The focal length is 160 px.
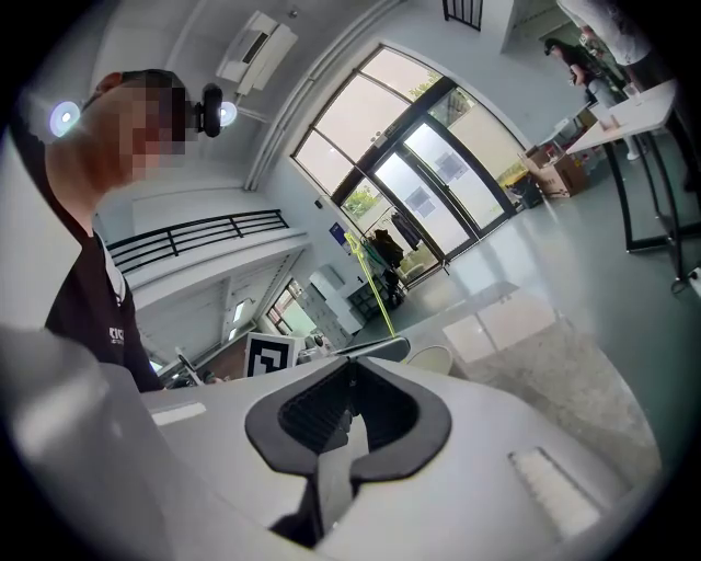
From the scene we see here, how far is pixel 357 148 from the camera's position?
2.910 metres

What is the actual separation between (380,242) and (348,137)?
2392 millimetres

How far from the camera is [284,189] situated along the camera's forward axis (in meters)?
3.653

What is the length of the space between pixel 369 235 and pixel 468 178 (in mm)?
2101

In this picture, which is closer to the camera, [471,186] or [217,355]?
[471,186]

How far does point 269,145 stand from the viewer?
117.79 inches

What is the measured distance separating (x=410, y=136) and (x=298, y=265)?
3893 millimetres

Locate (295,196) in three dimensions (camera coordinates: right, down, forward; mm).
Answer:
(-1372, -1879, 3596)

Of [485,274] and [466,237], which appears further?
[466,237]

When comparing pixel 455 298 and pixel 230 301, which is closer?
pixel 455 298

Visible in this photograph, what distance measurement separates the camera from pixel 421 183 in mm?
2689

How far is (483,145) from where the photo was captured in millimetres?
1918

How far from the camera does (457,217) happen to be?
2.608 meters

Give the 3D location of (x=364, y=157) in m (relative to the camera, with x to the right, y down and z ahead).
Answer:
(0.224, -2.357, 2.875)

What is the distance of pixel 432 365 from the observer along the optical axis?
0.193m

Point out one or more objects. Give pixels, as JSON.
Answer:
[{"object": "stick", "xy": [372, 287]}]

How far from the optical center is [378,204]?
3178 mm

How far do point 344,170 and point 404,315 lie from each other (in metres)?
3.115
